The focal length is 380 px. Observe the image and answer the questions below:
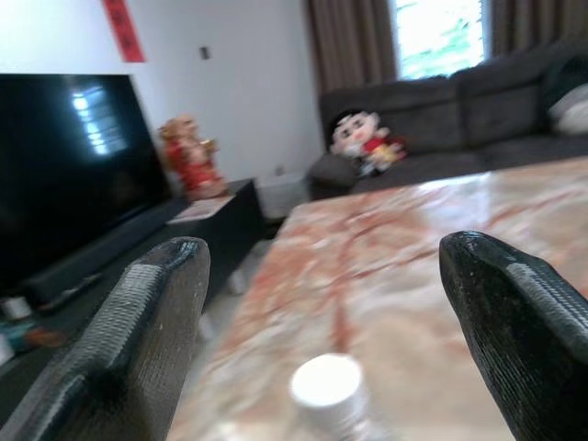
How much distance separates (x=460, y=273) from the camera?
0.089 meters

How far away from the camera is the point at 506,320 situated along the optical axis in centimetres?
7.1

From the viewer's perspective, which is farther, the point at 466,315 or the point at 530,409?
the point at 466,315

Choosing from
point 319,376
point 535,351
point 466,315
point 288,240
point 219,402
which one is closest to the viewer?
point 535,351

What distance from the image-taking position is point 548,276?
0.067 m

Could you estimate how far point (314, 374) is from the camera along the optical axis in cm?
16.1

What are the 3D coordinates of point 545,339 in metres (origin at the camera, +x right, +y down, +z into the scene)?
(0.041, 0.020, 0.061)

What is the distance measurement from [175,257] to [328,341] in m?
0.330

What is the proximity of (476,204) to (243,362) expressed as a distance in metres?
0.458

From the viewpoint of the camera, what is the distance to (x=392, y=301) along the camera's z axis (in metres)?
0.417

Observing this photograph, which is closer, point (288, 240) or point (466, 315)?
point (466, 315)

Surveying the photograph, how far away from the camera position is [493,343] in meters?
0.076

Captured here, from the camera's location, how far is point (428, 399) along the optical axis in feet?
0.944

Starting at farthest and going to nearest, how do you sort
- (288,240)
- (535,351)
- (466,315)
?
(288,240) > (466,315) > (535,351)

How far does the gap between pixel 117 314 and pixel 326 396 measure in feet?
0.371

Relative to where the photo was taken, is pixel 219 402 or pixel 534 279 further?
pixel 219 402

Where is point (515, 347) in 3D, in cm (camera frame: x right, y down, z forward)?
(4.0, 2.4, 6.8)

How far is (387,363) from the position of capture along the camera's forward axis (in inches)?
13.14

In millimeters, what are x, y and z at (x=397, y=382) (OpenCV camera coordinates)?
(84, 139, 311)

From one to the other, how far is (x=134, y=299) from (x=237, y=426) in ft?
0.965

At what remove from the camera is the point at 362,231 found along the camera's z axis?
622 millimetres

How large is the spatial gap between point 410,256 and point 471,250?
1.429 feet
